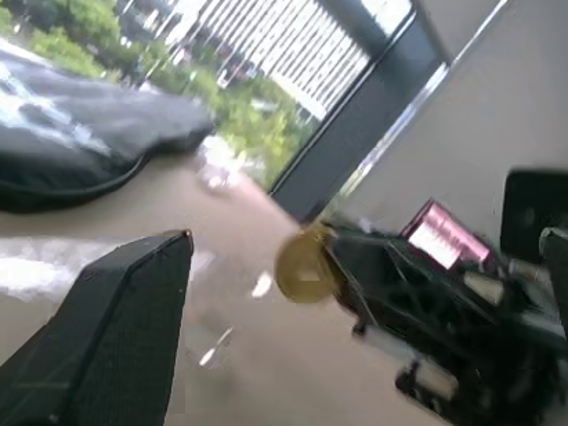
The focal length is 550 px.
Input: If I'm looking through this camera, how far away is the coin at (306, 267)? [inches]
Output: 6.3
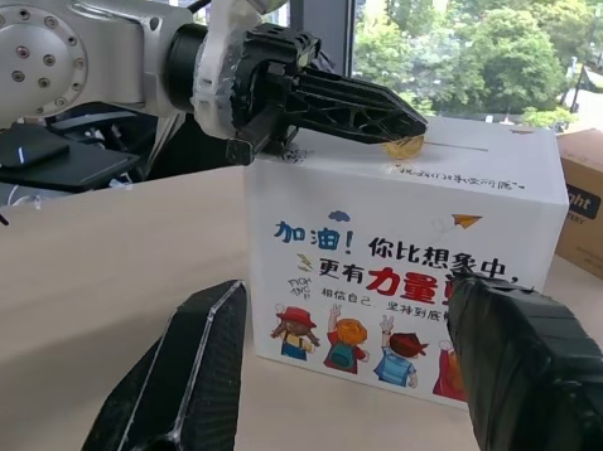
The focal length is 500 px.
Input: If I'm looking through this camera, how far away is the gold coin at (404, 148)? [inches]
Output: 10.6
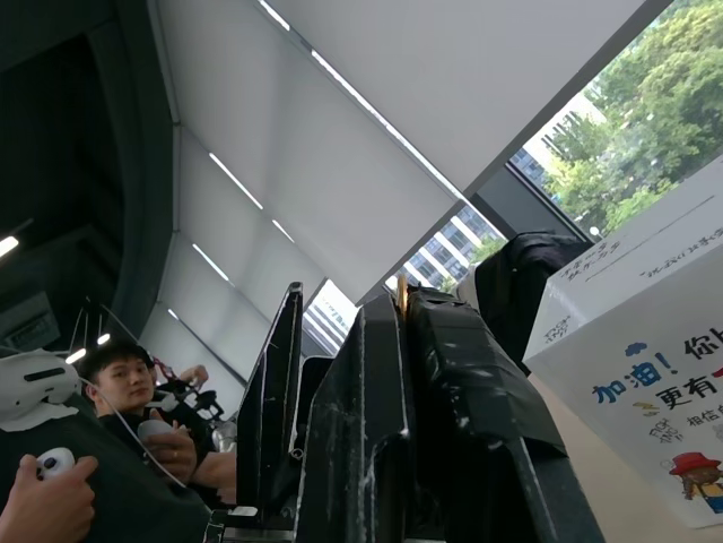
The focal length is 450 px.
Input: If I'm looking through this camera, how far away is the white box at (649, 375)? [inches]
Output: 8.9
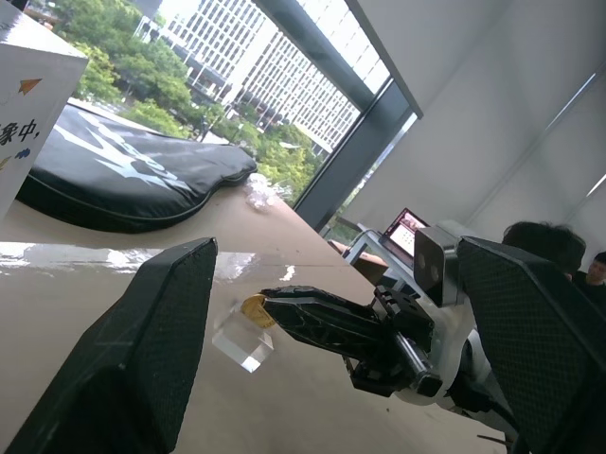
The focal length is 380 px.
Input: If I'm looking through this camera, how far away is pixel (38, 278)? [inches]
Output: 9.3
